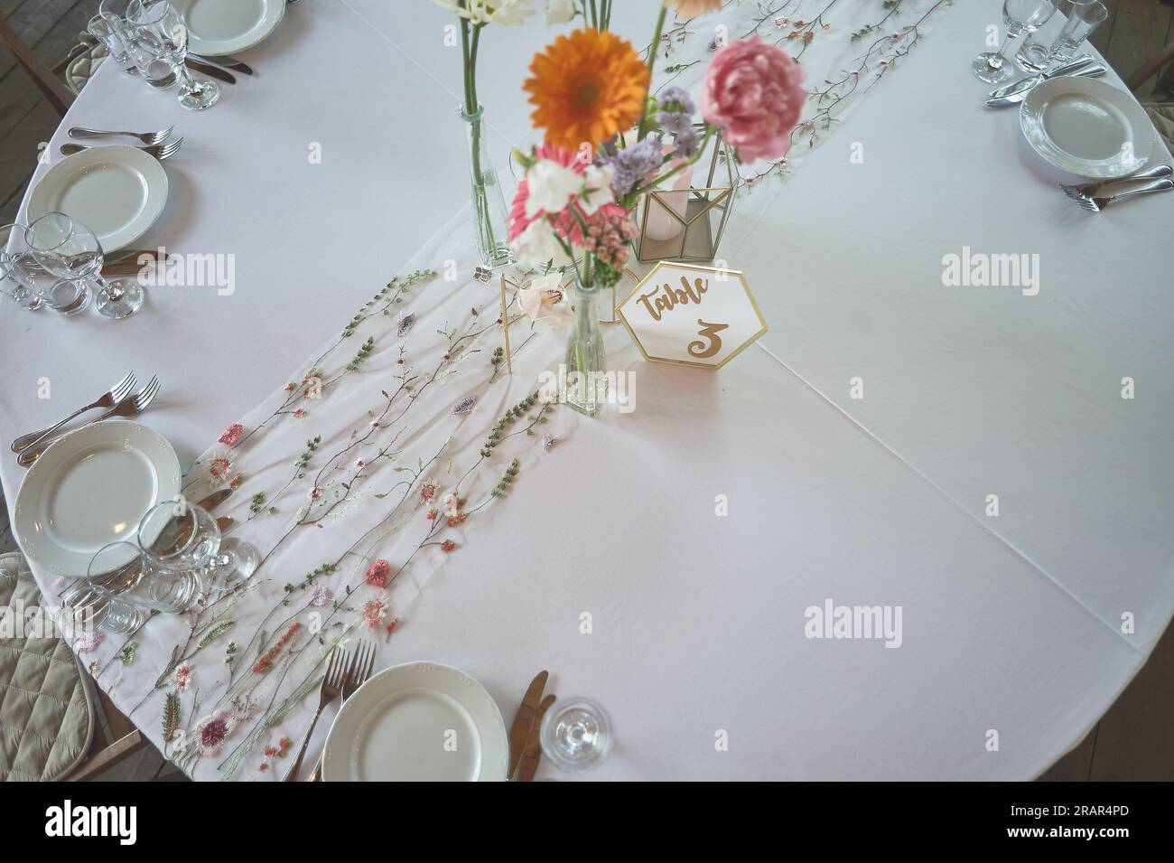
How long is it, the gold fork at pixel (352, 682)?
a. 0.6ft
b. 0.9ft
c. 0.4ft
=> a
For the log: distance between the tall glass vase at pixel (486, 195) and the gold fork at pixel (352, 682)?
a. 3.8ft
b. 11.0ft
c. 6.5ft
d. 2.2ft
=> d
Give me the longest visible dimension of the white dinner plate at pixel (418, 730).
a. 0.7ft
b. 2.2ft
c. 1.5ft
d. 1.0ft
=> a
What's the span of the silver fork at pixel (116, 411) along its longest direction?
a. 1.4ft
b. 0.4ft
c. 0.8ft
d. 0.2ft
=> c
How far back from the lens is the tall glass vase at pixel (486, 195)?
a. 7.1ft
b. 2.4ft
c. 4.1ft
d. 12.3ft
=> c
